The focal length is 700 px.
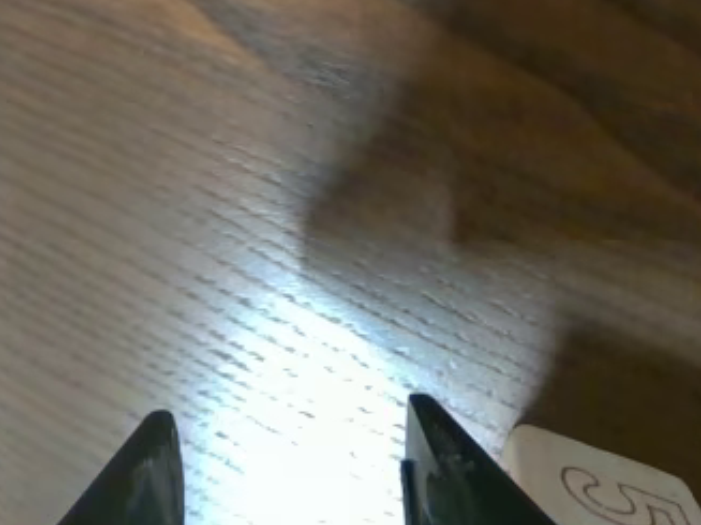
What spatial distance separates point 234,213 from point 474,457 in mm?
68

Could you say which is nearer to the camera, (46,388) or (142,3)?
(142,3)

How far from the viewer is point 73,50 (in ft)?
0.41

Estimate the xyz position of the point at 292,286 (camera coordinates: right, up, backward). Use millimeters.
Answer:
(-11, -4, -131)

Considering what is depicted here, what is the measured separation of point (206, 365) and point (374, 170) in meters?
0.05

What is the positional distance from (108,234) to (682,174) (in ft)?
0.34

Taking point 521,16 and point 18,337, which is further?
point 18,337

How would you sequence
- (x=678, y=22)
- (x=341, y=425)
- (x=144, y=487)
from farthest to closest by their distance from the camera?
(x=341, y=425) → (x=678, y=22) → (x=144, y=487)

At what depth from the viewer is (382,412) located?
13.5 centimetres

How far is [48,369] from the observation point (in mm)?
144

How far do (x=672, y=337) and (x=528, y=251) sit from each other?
2.7cm

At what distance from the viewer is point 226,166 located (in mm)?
127

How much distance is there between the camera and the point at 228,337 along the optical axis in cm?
13.6

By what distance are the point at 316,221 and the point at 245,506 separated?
0.203ft

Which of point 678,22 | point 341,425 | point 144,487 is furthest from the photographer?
point 341,425

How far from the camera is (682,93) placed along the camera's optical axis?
113 mm

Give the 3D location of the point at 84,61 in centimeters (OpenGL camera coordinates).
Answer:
(-5.1, 3.8, -12.6)

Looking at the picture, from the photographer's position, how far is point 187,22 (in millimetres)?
121

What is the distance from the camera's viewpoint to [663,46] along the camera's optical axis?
11.2 centimetres

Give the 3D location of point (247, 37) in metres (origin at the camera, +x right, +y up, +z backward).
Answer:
(-0.018, 0.040, -0.120)

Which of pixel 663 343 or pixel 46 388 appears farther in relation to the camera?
pixel 46 388

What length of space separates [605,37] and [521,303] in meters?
0.05

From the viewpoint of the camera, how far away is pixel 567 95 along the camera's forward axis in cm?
11.6
